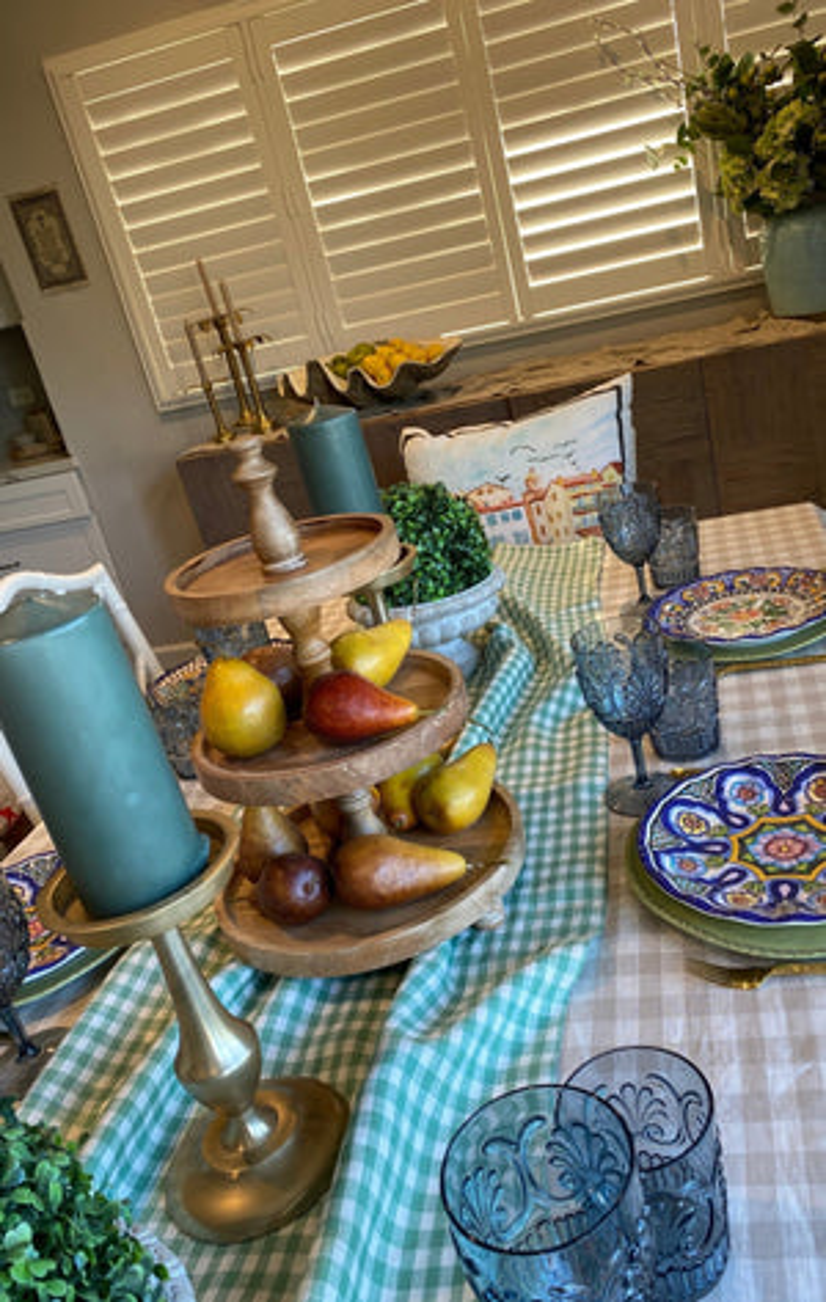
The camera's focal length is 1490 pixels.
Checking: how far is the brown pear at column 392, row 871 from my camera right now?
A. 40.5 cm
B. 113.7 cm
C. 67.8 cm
B
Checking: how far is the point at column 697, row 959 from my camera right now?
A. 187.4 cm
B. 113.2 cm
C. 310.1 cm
B
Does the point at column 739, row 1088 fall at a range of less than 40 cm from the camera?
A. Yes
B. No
B
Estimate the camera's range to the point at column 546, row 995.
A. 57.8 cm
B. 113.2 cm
B
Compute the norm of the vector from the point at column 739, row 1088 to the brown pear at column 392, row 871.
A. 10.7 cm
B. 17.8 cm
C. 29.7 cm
C
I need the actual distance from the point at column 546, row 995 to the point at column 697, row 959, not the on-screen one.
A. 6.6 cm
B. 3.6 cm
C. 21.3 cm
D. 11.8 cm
D
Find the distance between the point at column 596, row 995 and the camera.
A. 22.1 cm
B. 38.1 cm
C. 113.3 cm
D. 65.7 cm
C
